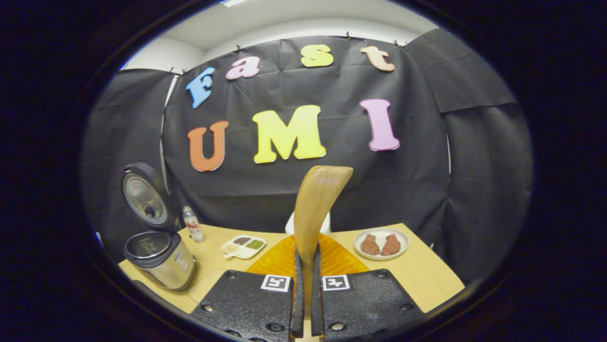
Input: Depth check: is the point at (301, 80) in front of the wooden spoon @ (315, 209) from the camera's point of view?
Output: no
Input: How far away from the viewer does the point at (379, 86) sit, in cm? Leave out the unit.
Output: 61.7
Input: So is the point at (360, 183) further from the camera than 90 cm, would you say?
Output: no
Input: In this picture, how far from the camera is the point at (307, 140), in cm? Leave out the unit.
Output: 69.7
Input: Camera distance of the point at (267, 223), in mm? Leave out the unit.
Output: 728
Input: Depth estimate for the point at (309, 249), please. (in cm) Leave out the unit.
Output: 9.6
